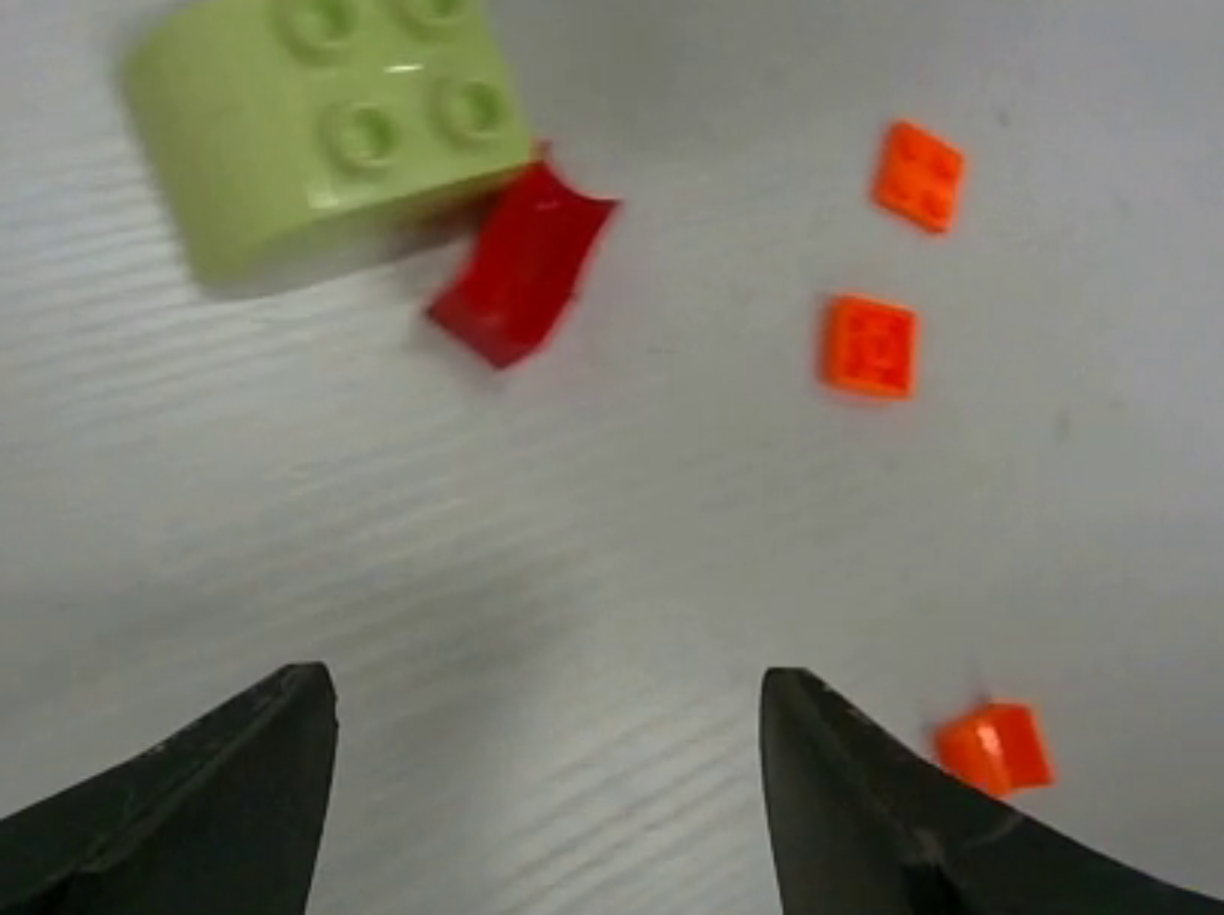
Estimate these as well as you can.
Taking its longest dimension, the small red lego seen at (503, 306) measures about 2.9 centimeters.
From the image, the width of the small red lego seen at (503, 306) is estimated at 1.6 centimeters.
